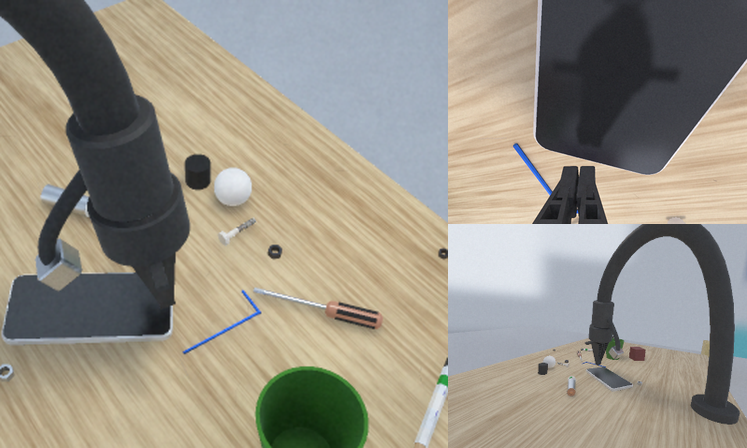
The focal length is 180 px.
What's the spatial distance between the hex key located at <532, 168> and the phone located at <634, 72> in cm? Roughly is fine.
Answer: 9
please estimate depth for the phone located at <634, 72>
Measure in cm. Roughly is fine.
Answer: 7
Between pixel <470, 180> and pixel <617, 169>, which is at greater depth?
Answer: pixel <470, 180>
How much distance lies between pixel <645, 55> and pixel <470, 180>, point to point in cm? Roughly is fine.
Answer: 16
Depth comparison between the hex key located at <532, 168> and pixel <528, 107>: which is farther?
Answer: hex key located at <532, 168>
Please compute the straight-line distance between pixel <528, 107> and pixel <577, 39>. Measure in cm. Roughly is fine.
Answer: 5
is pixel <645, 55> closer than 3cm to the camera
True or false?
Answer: false
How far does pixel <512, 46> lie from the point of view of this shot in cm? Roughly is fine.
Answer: 7
